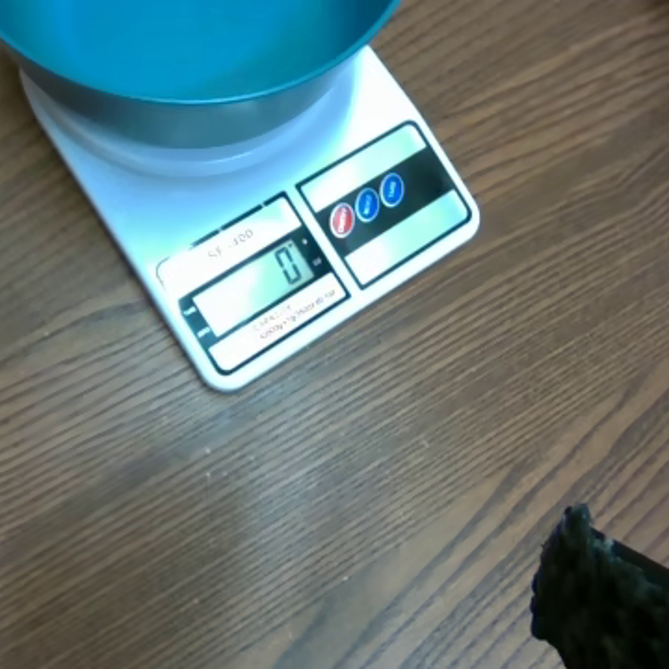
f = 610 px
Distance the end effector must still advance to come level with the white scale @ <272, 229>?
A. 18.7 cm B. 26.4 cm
A. 18.7 cm

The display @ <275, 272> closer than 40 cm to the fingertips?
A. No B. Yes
B. Yes

